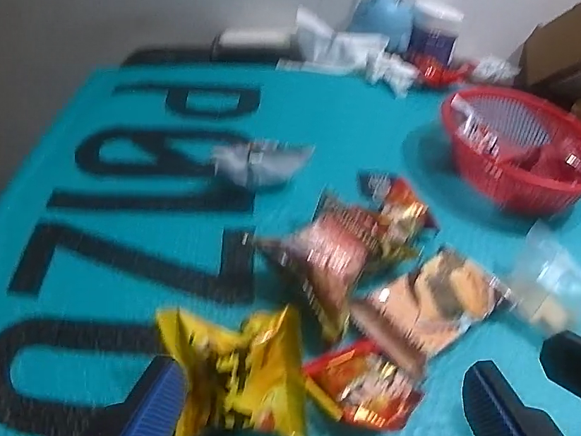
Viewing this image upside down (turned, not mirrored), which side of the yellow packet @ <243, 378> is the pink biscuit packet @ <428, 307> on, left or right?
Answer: left
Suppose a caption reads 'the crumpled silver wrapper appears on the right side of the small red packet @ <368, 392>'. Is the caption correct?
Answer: no
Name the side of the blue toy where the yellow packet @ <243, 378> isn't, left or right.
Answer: right
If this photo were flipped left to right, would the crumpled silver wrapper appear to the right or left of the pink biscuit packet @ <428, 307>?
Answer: right
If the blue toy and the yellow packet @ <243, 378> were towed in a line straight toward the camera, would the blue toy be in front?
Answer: no
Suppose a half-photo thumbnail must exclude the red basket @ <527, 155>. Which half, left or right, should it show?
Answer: left
